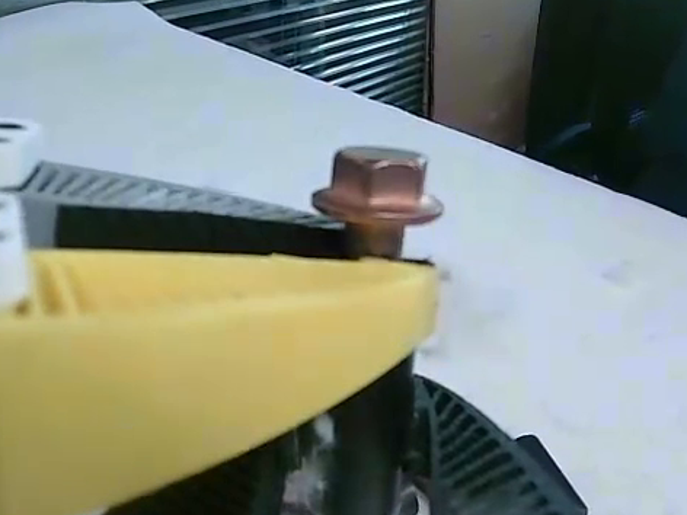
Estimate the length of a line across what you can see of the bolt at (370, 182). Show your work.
Real size ≈ 1.8 cm
Endpoints: (338, 150), (412, 225)
Apparent size = √((412 - 338)² + (225 - 150)²) = 105 px
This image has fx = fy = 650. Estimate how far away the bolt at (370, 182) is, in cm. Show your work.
Distance = focal length × real size / apparent size = 650 × 1.8 / 105 = 11.1 cm
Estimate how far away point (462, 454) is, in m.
0.104
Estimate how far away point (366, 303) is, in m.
0.089
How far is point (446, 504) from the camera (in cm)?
9.2
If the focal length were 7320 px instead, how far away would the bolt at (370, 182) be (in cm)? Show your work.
Distance = focal length × real size / apparent size = 7320 × 1.8 / 105 = 125.5 cm
